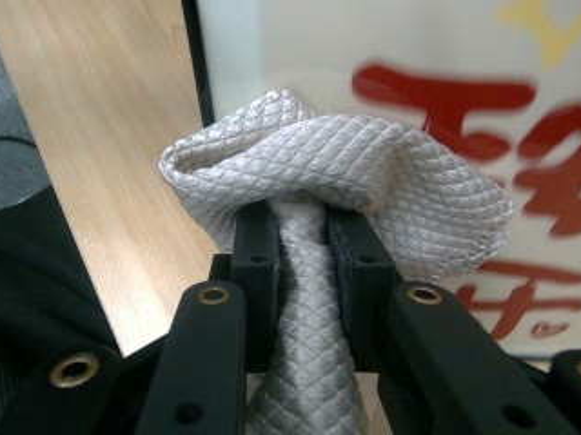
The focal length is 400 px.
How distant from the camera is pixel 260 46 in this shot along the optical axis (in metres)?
0.101

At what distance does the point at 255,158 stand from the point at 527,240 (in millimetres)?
99

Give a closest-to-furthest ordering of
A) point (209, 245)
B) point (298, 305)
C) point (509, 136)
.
1. point (298, 305)
2. point (509, 136)
3. point (209, 245)

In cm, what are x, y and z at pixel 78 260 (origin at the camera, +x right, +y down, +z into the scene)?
(-13.1, 2.7, 23.4)

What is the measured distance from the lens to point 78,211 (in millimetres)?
213

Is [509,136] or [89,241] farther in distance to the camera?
[89,241]

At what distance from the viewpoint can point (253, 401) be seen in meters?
0.073

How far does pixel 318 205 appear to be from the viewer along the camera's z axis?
0.318 ft

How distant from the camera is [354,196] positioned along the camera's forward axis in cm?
9.4

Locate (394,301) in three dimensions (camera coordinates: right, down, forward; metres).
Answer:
(0.018, 0.015, 0.072)

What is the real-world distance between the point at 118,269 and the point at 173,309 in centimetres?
3.7

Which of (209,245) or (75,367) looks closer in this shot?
(75,367)

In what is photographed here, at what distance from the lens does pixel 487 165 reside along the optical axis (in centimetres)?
9.4

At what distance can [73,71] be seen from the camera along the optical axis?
0.271 meters

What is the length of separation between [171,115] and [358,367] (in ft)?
0.701

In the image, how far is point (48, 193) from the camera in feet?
0.909

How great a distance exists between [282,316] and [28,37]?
0.336 m

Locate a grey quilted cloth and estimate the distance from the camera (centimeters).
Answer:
(345, 171), 8.7 centimeters
